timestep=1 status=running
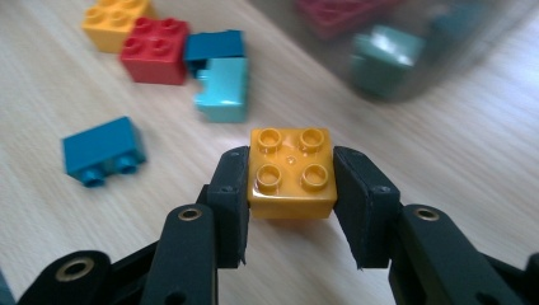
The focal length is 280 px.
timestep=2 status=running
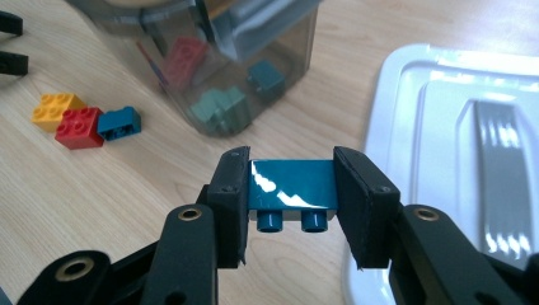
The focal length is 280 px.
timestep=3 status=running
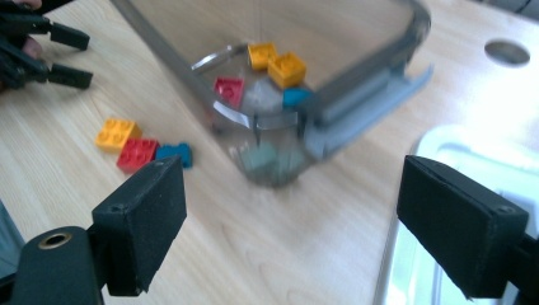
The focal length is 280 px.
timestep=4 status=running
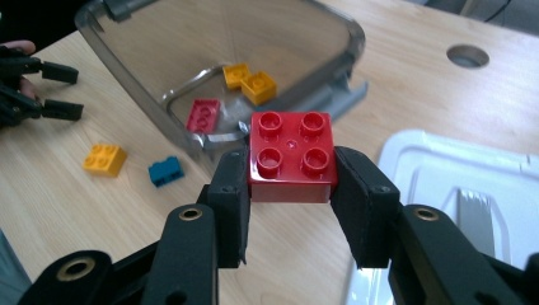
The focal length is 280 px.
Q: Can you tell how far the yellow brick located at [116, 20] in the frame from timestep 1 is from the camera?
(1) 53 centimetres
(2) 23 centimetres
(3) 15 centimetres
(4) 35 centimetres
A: 3
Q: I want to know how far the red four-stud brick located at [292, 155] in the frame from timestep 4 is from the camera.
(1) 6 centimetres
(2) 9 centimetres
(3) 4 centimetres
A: 2
